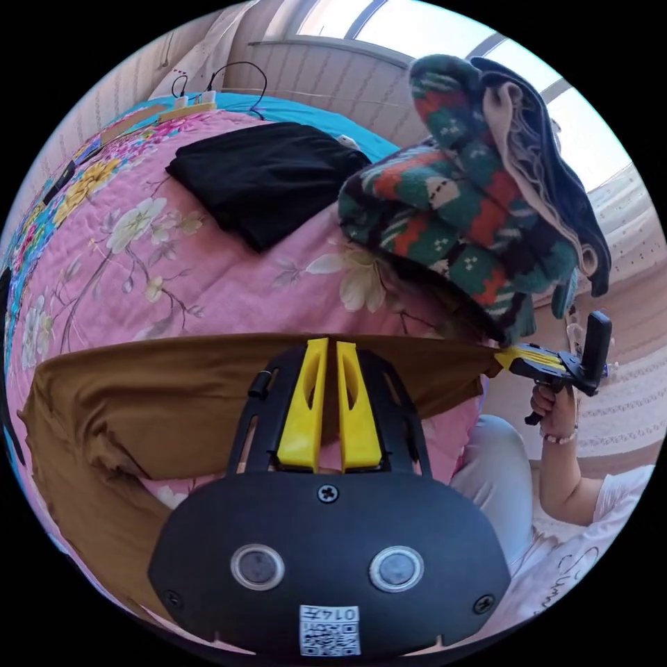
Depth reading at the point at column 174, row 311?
150 mm

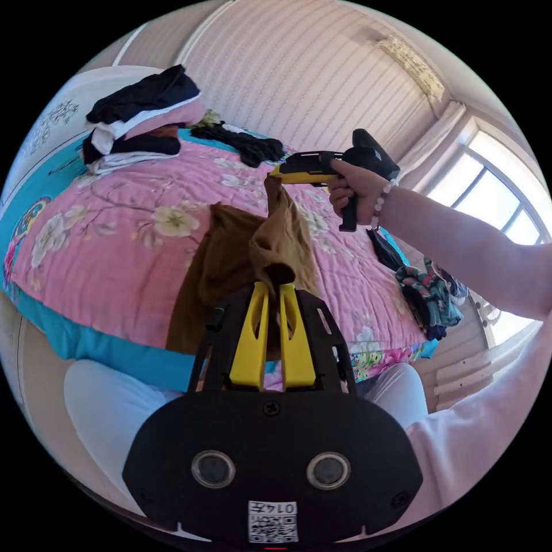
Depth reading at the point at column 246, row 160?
560 mm

